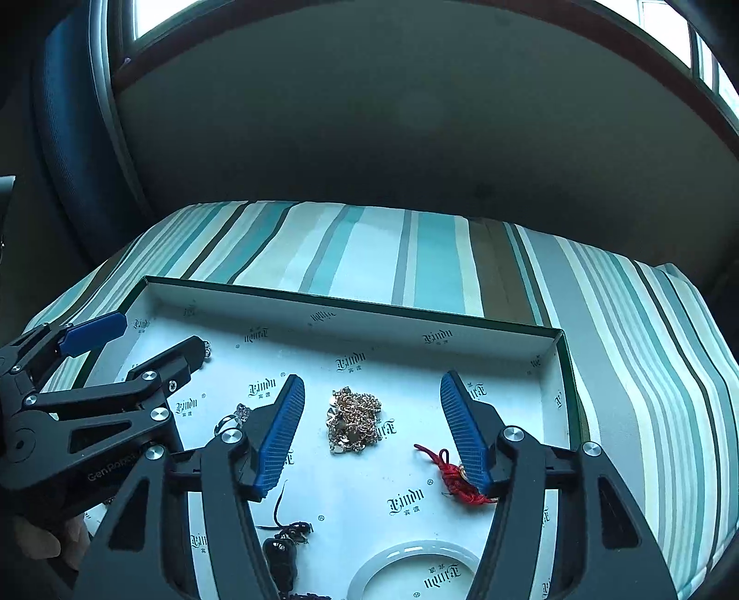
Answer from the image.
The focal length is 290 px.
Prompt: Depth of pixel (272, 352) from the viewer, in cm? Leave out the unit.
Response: 17.9

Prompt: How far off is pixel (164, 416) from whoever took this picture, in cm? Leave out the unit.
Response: 6.9

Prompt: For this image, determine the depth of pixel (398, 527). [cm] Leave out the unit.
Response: 10.9

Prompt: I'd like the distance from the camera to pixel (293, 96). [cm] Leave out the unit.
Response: 40.3

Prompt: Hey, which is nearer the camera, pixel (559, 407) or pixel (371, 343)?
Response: pixel (559, 407)

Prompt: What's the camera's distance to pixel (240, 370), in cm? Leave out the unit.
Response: 17.0

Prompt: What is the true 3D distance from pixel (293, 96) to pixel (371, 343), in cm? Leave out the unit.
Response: 49.8

